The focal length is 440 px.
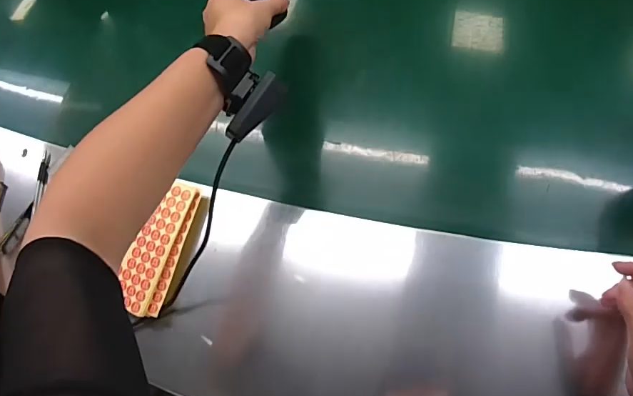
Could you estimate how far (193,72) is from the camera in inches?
13.20

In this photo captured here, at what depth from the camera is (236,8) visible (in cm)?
38.2

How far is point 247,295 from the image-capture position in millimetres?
575

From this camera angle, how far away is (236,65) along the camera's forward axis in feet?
1.20

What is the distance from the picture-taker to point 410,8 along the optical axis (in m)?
1.62
